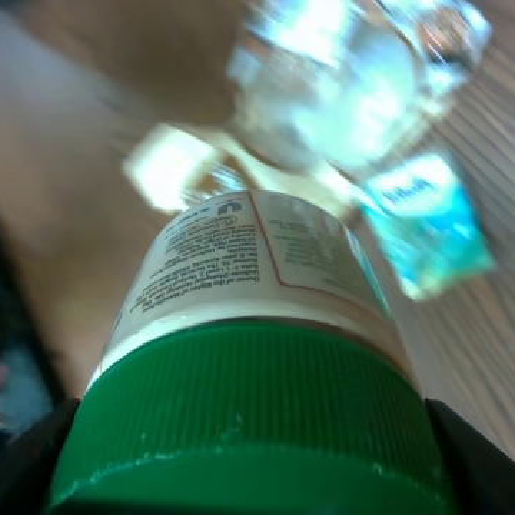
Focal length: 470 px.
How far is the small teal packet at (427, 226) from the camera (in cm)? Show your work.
True size ≈ 7.2 cm
Edge pixels: (399, 165), (454, 283)
Size in pixels = √((454 - 399)² + (283 - 165)²) = 130 px
Distance from the camera = focal length · true size / size in pixels = 470 · 7.2 / 130 = 26.0 cm
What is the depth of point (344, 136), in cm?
28.5
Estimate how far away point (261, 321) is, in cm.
7.8
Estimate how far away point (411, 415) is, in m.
0.077
